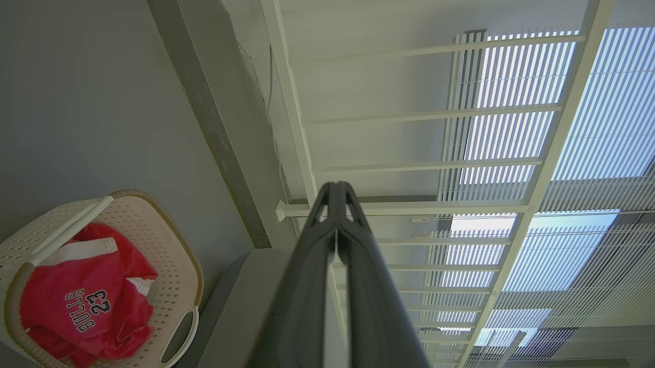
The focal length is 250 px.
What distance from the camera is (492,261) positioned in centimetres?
113.7

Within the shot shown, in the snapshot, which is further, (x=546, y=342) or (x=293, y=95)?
(x=546, y=342)

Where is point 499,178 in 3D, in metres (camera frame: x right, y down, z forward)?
(0.675, 0.010, 0.959)

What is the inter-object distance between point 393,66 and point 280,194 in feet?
2.21

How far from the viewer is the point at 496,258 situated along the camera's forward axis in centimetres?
112.3

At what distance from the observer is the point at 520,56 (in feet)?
2.52

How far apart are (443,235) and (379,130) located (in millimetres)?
556

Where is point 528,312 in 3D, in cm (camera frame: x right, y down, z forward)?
(125.2, 84.4, 147.4)

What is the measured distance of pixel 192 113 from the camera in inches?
26.47

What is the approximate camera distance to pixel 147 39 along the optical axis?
536mm

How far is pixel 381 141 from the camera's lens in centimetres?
105.8

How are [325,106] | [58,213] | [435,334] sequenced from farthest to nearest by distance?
1. [435,334]
2. [325,106]
3. [58,213]

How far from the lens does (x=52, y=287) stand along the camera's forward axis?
29.2 centimetres

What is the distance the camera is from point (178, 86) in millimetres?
629

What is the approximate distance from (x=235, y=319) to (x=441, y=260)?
97.5cm

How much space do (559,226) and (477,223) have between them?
0.45 m

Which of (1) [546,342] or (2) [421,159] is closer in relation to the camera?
(2) [421,159]

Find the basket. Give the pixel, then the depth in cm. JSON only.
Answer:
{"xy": [169, 255], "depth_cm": 46.4}
